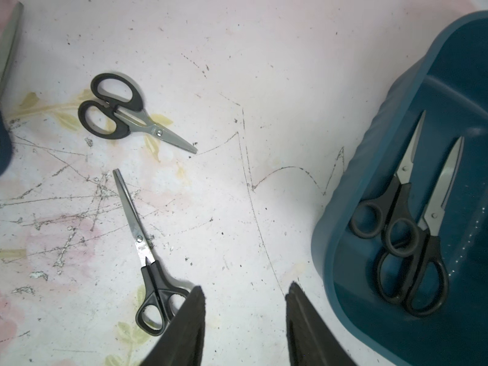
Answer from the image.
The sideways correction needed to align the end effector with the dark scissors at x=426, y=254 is 17.2 centimeters to the right.
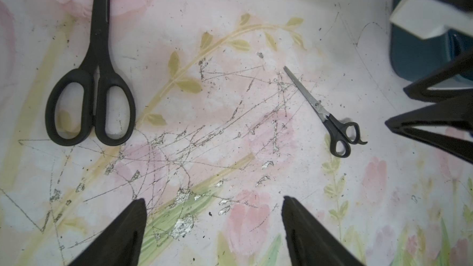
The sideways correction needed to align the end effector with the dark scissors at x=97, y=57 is 10.9 centimeters to the left.
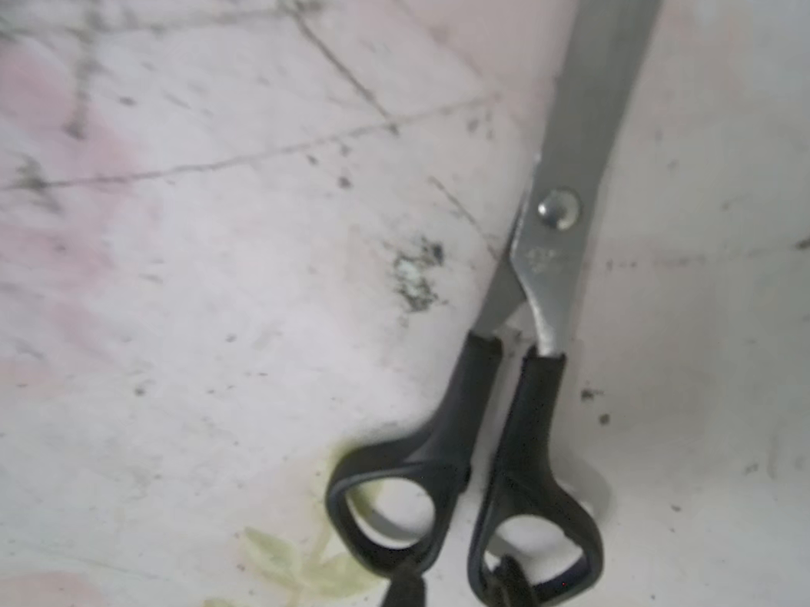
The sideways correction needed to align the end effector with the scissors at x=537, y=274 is 1.4 centimeters to the right.
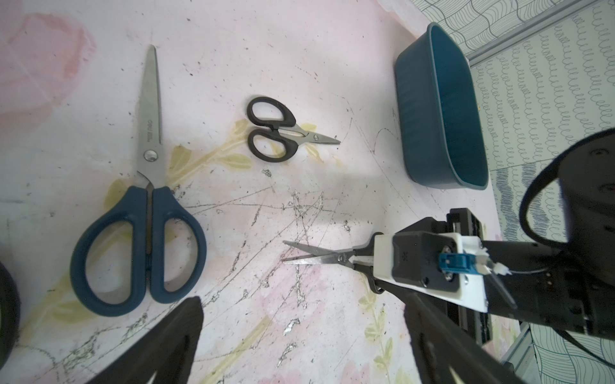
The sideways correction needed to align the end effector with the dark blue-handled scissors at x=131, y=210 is 10.5 centimeters to the left.
